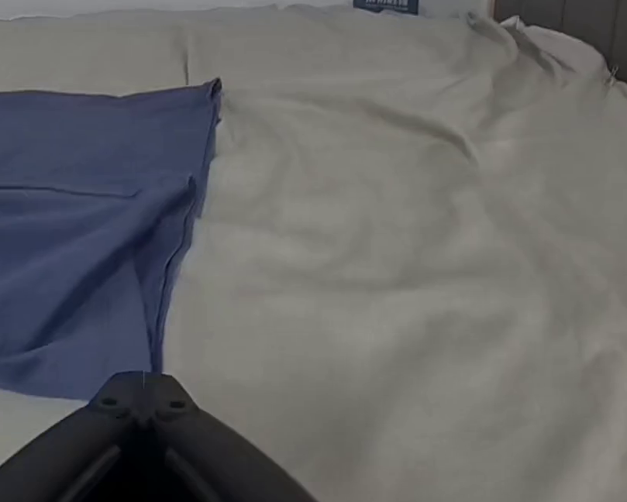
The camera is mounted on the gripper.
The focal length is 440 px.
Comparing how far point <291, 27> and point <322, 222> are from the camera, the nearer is point <322, 222>.
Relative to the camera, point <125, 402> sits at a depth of 89 millimeters.
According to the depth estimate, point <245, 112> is 381 millimeters from the camera.
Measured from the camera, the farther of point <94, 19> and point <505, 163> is point <94, 19>.
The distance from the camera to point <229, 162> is 313 millimeters.
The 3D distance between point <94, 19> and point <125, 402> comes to 906 millimeters.
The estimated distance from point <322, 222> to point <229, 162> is 92 millimeters.
